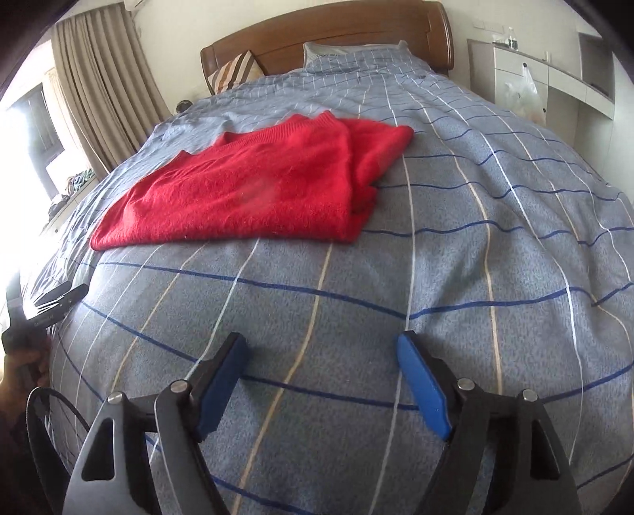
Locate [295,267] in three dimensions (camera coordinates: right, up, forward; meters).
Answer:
(-0.013, 0.002, 0.127)

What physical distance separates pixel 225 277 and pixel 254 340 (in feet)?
0.153

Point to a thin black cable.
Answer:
[67, 399]

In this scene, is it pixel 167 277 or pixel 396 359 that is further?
pixel 167 277

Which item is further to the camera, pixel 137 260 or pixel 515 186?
pixel 137 260

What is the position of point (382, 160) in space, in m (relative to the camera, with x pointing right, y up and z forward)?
(0.049, 0.088, 0.176)

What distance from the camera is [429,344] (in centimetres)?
8.6

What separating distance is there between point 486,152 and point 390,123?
0.120 metres

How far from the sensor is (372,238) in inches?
5.13

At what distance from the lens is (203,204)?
0.576 ft

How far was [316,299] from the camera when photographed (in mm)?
111

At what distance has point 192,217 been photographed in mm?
166

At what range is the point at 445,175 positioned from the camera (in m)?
0.167

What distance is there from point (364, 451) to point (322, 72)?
139.4cm

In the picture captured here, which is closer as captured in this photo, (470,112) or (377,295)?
(377,295)

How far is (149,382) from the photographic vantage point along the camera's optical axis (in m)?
0.092

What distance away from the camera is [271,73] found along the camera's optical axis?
4.163ft

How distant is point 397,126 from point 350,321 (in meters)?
0.214
